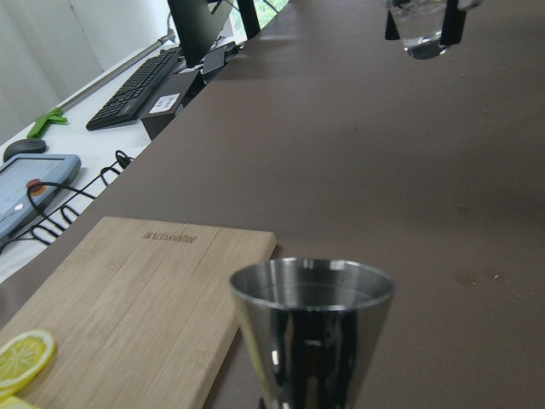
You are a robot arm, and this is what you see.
Looking through the camera, point x=329, y=50 is about 806 mm away.
The photo places point x=318, y=381 at a depth of 107 mm.
Point x=329, y=34 has a depth from the camera of 881 mm.
The 3D distance between point x=110, y=353 and point x=152, y=299 comes to 59 mm.
